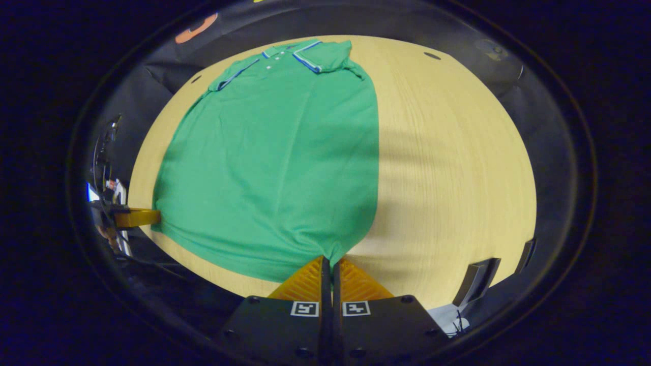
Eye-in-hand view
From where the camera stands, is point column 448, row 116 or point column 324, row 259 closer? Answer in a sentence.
Comparing how far point column 448, row 116 and point column 324, row 259 are from the camera, the nearer is point column 324, row 259.
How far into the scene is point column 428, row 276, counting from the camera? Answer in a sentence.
The distance from the camera to point column 428, row 276 is 11.8 cm.
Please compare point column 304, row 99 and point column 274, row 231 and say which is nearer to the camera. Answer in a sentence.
Measured from the camera, the closer of point column 304, row 99 and point column 274, row 231 is point column 274, row 231.
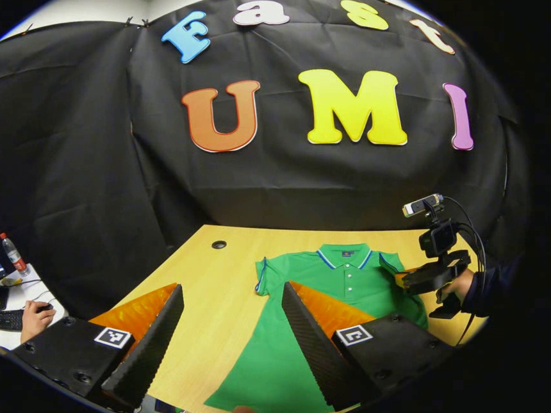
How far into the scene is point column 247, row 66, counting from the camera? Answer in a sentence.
The distance from the camera to point column 247, row 66 is 58.8 cm.
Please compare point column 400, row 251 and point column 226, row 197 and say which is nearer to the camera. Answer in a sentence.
Measured from the camera, the closer of point column 400, row 251 and point column 226, row 197 is point column 400, row 251.
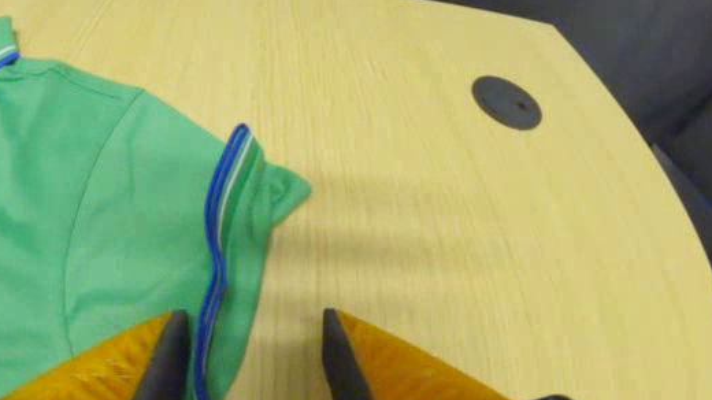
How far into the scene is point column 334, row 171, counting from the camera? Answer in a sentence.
The distance from the camera to point column 334, row 171 is 20.4 cm.
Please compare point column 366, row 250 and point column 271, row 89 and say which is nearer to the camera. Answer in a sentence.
Measured from the camera, the closer of point column 366, row 250 and point column 271, row 89 is point column 366, row 250.
